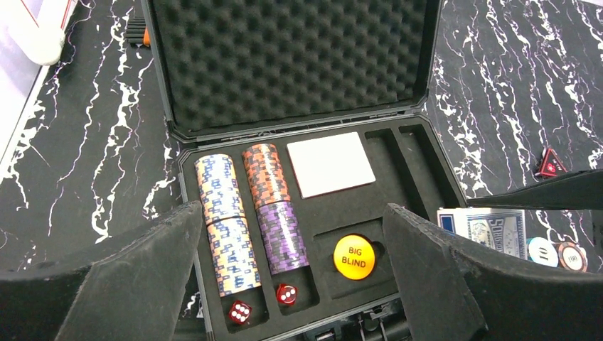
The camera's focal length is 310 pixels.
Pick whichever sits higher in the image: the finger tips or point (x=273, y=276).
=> the finger tips
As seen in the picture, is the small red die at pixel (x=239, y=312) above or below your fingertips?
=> below
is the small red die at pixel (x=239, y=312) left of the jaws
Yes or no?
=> yes
